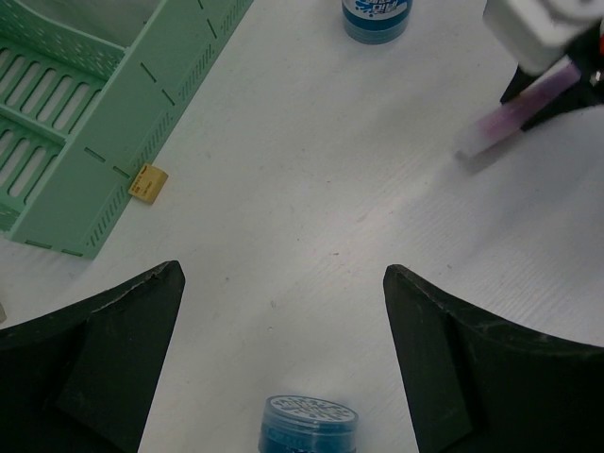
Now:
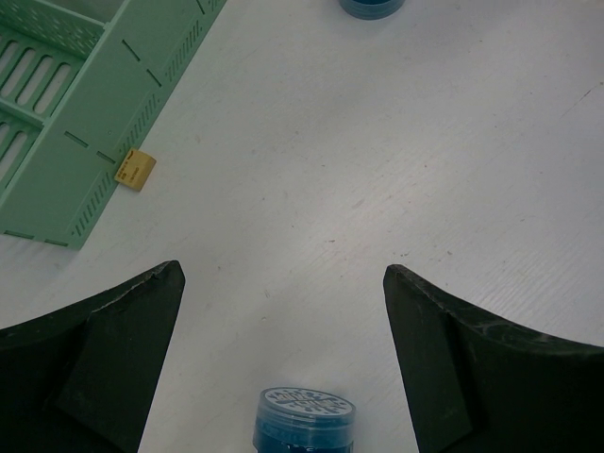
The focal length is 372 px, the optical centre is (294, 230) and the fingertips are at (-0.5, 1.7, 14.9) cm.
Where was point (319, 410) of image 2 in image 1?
[323, 417]
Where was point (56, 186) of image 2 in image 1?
[74, 198]
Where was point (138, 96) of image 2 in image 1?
[153, 115]
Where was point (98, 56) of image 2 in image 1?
[118, 77]
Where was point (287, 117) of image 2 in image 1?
[294, 135]
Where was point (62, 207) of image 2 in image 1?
[79, 218]
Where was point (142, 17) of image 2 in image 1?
[160, 42]
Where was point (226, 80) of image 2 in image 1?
[236, 100]
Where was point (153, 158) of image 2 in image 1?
[165, 172]
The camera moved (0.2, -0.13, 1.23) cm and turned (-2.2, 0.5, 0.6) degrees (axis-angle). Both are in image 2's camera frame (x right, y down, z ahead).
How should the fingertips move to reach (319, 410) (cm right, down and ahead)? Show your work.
Same point in image 1: (323, 417)
Lens distortion: small
Without the rotation = (323, 417) rotated by (2.2, -0.5, -0.6) degrees = (321, 399)
Parallax in y = 399 - 410 = -11 px
Pixels from centre = 399 - 230 = 169 px
Depth = (focal length * move down - pixels from centre * move ahead) / parallax = (372 * (-0.13) - 169 * 1.23) / (-11) = (-48.36 - 207.87) / (-11) = -256.23 / (-11) = 23.3 cm
Right of the camera = (x - centre x) * depth / focal length = (319 - 294) * 23.3 / 372 = 1.6 cm
Down from the camera = (y - centre y) * depth / focal length = (410 - 230) * 23.3 / 372 = 11.3 cm
From the fingertips = (right, down, depth) - fingertips = (1.6, 11.3, 23.3) - (-0.5, 1.7, 14.9) = (2.1, 9.6, 8.4) cm
Between the fingers? no
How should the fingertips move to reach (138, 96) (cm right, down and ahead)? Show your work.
Same point in image 1: (153, 115)
Lens distortion: small
Without the rotation = (153, 115) rotated by (2.2, -0.5, -0.6) degrees = (146, 100)
Parallax in x = 146 - 138 = 8 px, too small to triangulate
Estimated depth ~ 30.8 cm
Right of the camera ~ -13.1 cm
Down from the camera ~ -11.2 cm
From the fingertips = (right, down, depth) - fingertips = (-13.1, -11.2, 30.8) - (-0.5, 1.7, 14.9) = (-12.6, -12.9, 15.9) cm
Between the fingers? no
